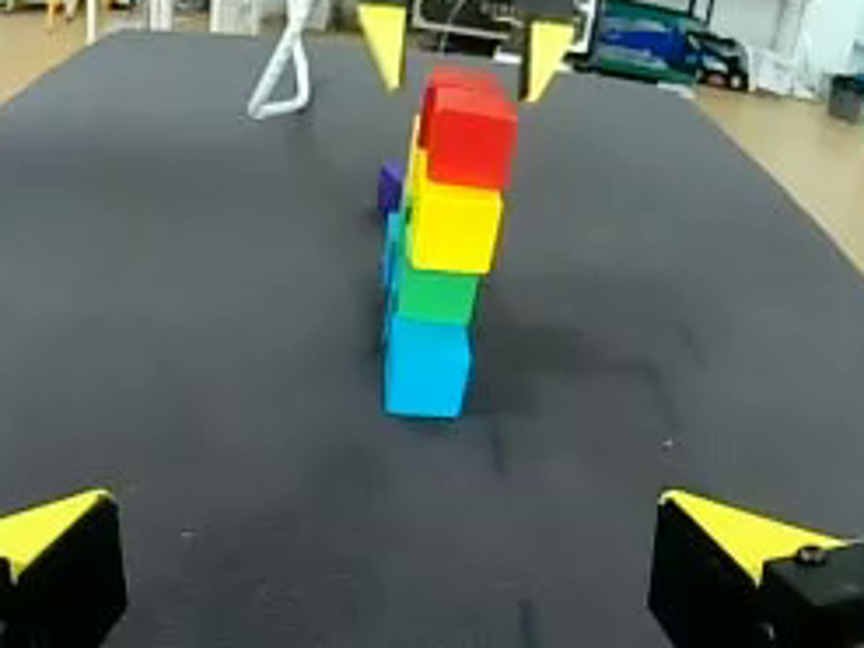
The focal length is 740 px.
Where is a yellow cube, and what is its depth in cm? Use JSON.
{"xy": [456, 218], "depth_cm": 27.7}
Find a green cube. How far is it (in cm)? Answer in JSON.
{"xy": [428, 295], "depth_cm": 28.8}
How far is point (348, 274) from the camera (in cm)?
38.7
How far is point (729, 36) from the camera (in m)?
4.512
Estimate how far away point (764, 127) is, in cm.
363.2
